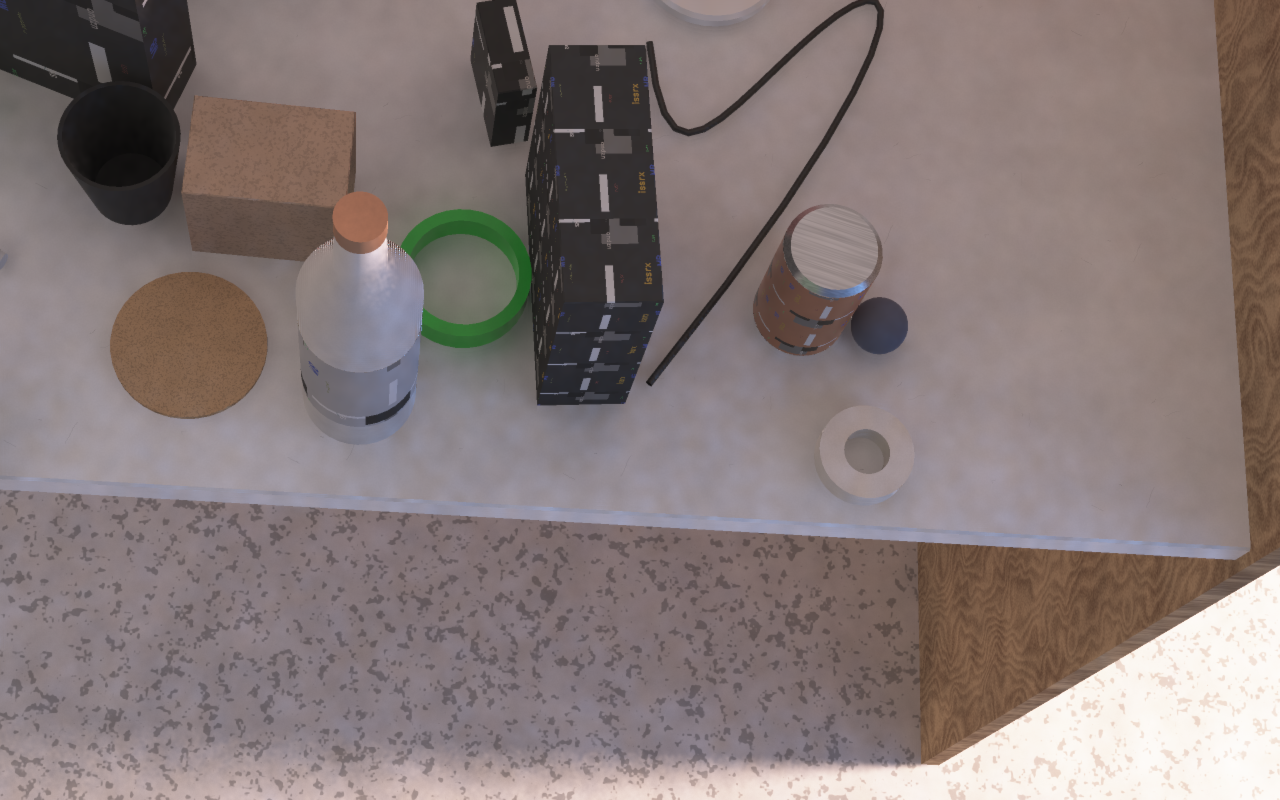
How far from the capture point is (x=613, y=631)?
2365 millimetres

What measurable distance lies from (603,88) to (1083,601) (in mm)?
757

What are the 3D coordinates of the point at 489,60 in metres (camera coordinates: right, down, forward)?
(-0.102, -0.229, 1.447)

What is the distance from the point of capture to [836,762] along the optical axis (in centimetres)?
235.1

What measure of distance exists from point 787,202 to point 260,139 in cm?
37.9

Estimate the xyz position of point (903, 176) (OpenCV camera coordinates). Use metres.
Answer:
(0.191, -0.162, 1.551)

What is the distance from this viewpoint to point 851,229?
1.398 meters

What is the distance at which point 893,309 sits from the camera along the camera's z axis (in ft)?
4.840

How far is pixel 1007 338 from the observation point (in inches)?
59.89

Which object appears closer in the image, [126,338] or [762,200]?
[126,338]

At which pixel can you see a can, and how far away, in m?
(817, 279), 1.383 m

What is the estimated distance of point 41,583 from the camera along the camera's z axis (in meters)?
2.303

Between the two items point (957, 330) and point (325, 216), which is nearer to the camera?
point (325, 216)

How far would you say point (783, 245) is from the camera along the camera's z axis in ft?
4.571

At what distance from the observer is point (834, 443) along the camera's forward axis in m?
1.460

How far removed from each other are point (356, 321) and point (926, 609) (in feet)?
4.163

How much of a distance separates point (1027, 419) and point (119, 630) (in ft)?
3.846

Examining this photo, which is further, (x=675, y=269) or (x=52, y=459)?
(x=675, y=269)

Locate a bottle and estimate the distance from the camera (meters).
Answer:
(359, 326), 1.245 meters
